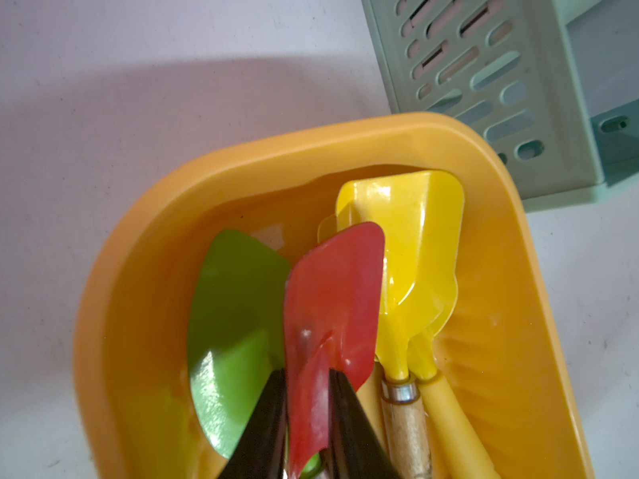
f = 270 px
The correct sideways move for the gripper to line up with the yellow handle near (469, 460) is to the right.
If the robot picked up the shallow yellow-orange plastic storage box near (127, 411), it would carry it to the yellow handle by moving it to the right in the frame.
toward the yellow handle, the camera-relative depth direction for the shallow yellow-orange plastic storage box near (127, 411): farther
